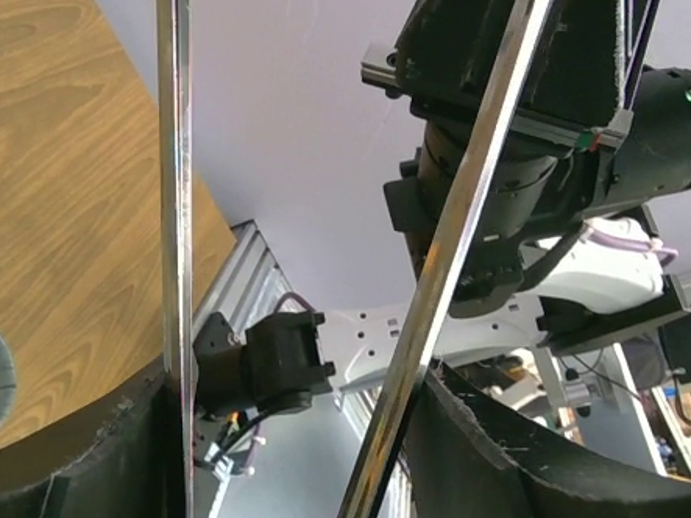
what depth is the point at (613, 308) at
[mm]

Roughly 486 mm

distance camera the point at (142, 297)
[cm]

Roughly 57.9 cm

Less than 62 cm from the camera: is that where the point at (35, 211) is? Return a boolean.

True

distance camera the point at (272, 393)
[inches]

Roughly 21.0 in

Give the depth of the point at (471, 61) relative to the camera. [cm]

Roughly 16.6 cm

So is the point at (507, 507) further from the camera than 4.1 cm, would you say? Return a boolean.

True

